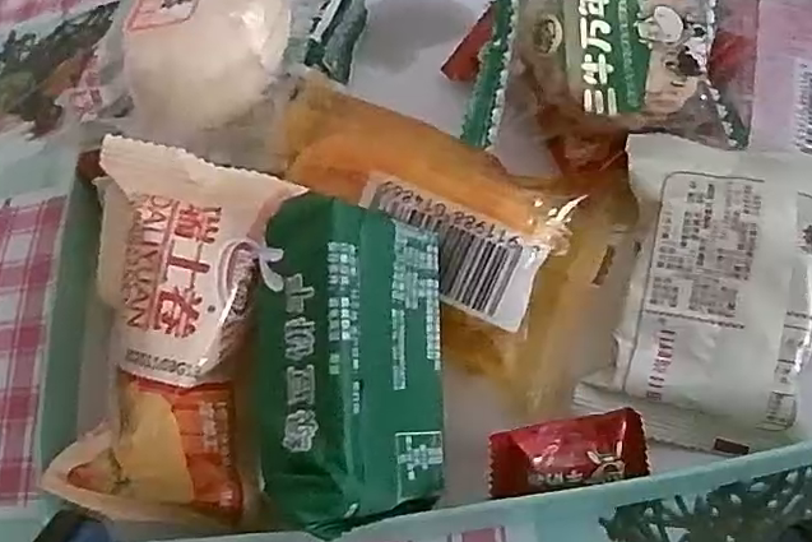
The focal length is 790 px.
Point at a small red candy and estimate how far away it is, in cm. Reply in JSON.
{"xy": [567, 457], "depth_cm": 19.1}
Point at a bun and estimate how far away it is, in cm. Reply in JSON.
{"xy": [204, 49], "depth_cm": 21.6}
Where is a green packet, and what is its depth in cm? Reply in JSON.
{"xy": [351, 374], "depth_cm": 16.8}
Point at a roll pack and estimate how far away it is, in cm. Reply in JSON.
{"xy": [179, 310], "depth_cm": 17.9}
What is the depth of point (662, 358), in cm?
20.1
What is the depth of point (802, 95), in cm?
21.8
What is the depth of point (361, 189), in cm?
21.0
